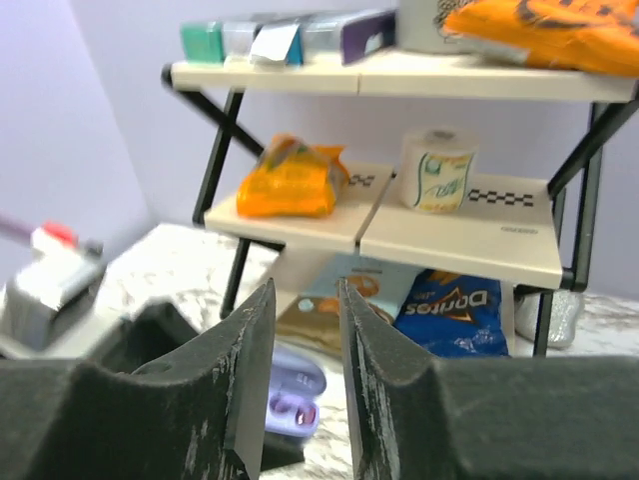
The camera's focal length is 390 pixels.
Query: please estimate depth for pixel (371, 102)
Measure in millimetres. Just the number.
Result: 678
Query: Give me the depth of pixel (241, 343). Measure in millimetres. Just the number.
Result: 91
Query: Please estimate how far pixel (601, 237) lies from pixel (565, 272). Measure in millimetres. Just the number.
Result: 322
